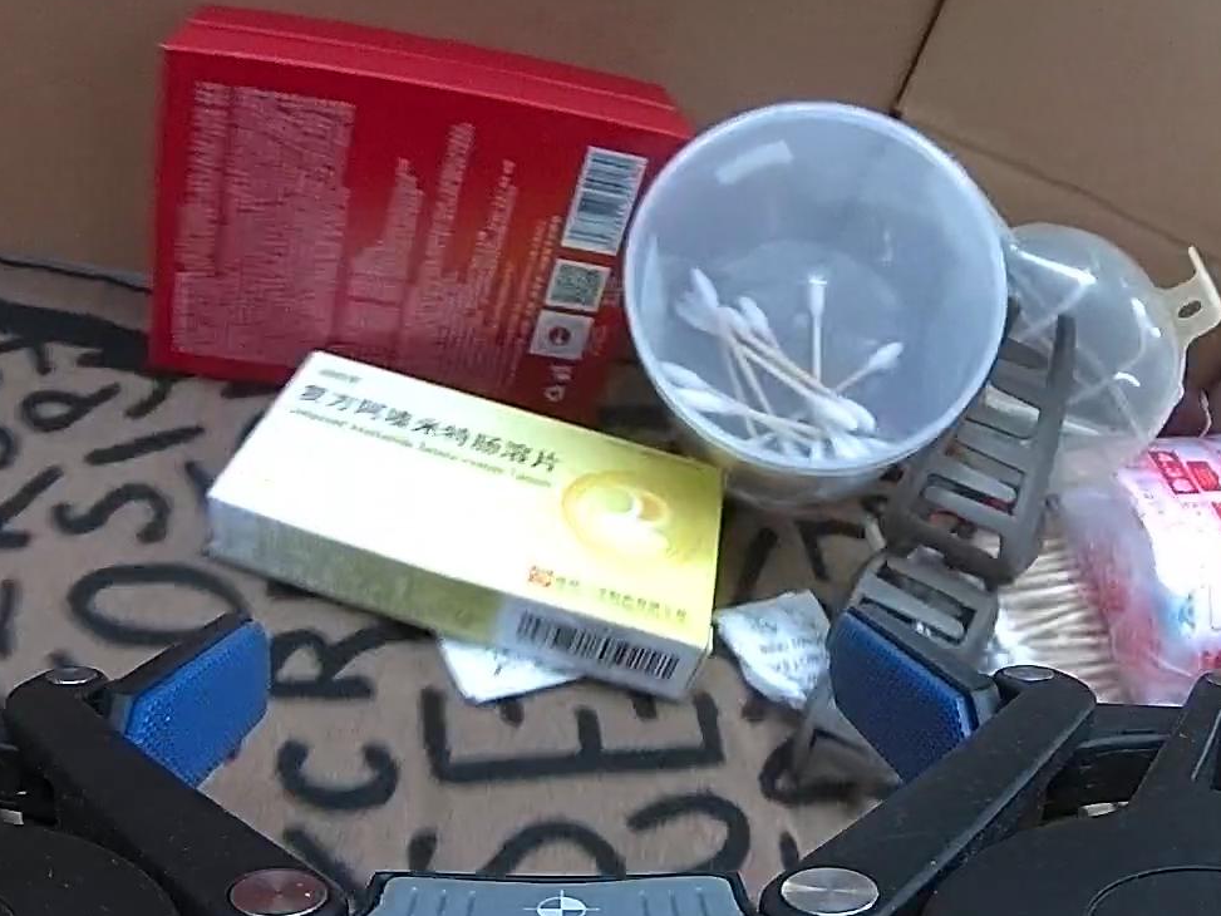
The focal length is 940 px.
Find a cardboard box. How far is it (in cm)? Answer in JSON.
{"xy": [498, 527], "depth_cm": 21.8}
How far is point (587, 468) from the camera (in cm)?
24.1
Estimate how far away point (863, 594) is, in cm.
21.1
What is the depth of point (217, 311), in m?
0.251
